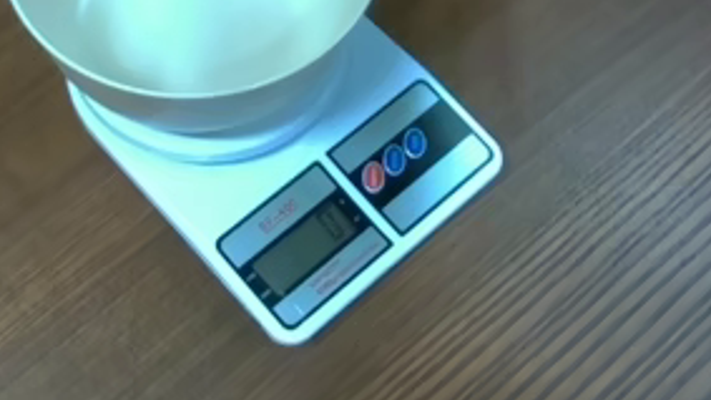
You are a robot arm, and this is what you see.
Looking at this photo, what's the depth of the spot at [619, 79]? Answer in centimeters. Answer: 47.7 cm
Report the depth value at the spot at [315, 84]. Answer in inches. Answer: 15.2 in
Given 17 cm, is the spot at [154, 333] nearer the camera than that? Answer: No
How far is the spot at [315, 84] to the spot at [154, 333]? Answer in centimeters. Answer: 14.1 cm
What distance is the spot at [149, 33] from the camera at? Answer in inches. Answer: 15.8 in
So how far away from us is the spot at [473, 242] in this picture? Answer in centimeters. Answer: 42.6 cm
